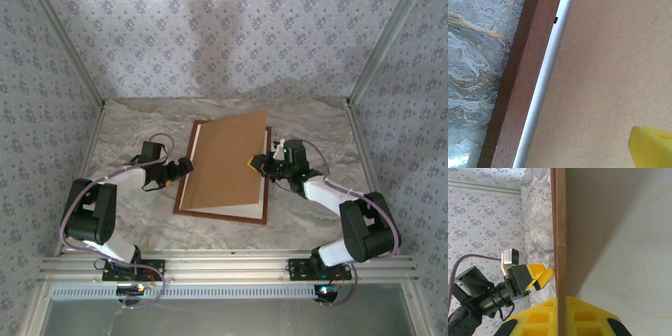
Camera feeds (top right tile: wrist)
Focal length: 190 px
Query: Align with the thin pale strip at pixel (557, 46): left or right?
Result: My answer: right.
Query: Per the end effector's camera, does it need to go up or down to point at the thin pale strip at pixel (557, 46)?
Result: Direction: up.
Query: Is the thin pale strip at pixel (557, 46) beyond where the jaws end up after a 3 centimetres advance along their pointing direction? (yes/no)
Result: Yes.
